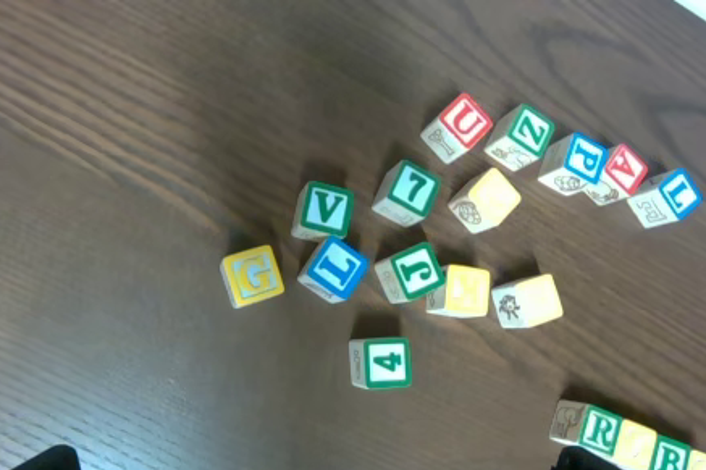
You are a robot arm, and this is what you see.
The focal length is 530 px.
### How much is the width of the yellow cube @ x=458, y=299?
34 mm.

### How much is the width of the block @ x=487, y=201?
40 mm.

### How much is the width of the blue-lettered cube @ x=335, y=268?
34 mm.

